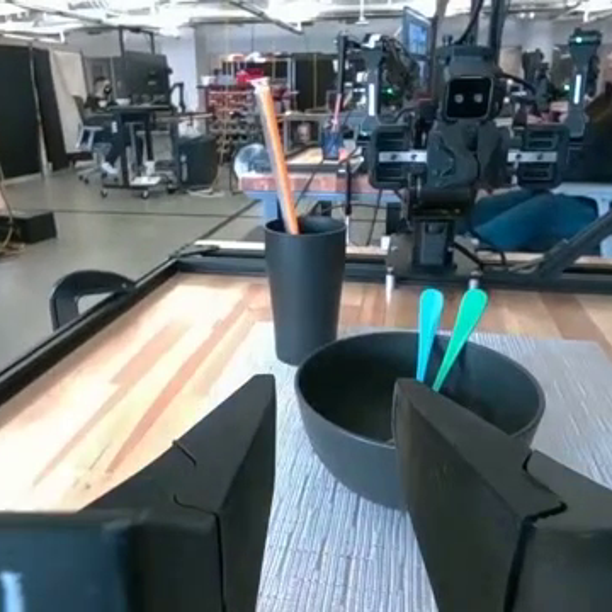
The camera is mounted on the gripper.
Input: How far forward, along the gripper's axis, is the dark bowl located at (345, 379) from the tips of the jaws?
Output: 267 mm.
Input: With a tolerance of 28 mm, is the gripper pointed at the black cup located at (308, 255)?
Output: No.
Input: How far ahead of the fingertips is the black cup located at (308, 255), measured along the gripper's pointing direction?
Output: 378 mm.
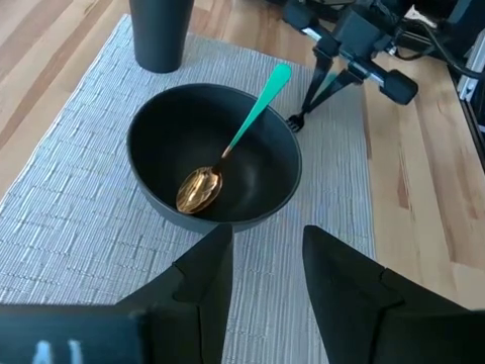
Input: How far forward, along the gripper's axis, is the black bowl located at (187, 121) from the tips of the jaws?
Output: 242 mm.
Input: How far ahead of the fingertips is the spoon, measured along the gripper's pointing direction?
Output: 195 mm.
